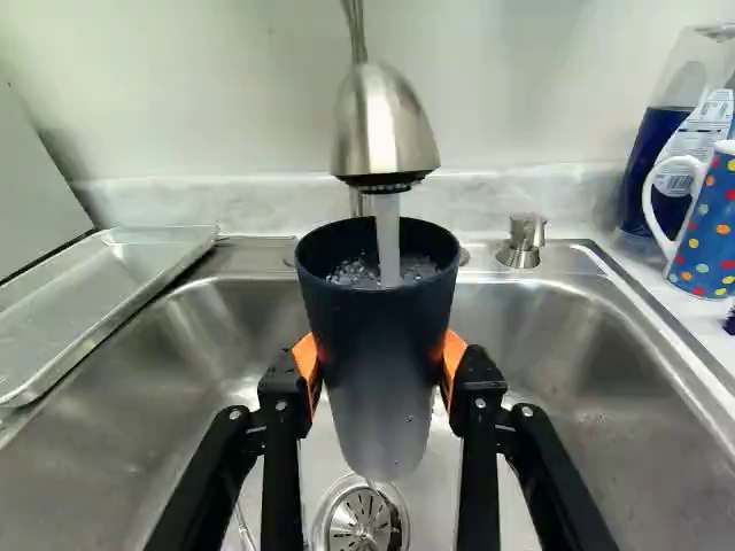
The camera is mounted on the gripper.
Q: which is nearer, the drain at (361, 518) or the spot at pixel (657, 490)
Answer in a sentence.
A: The nearer to the camera, of the drain at (361, 518) and the spot at pixel (657, 490), is the spot at pixel (657, 490).
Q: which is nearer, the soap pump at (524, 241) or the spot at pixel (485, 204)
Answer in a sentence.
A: The nearer to the camera, of the soap pump at (524, 241) and the spot at pixel (485, 204), is the soap pump at (524, 241).
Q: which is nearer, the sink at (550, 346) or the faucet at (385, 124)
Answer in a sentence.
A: The nearer to the camera, of the sink at (550, 346) and the faucet at (385, 124), is the faucet.
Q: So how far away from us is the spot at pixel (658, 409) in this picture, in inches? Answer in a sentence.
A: The camera sees the spot at pixel (658, 409) at a depth of 9.1 in.
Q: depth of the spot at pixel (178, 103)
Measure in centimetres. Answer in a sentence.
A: The z-distance from the camera to the spot at pixel (178, 103) is 39.5 cm.
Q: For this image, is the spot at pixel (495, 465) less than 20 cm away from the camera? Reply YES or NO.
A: YES
